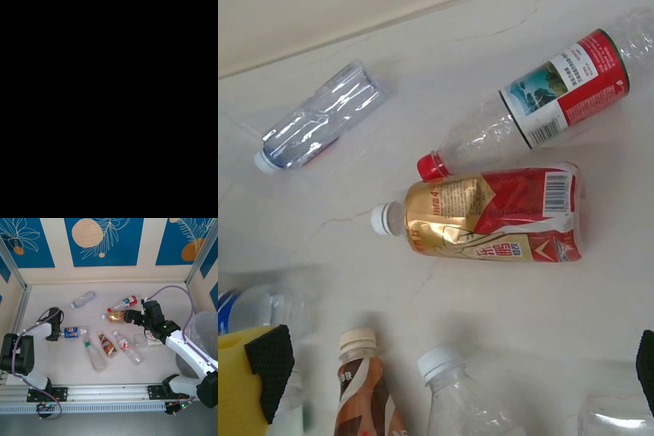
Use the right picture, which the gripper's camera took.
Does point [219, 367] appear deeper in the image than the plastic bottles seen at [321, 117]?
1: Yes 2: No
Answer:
2
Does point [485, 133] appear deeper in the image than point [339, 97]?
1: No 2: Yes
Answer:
1
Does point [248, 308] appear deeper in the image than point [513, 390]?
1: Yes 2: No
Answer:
1
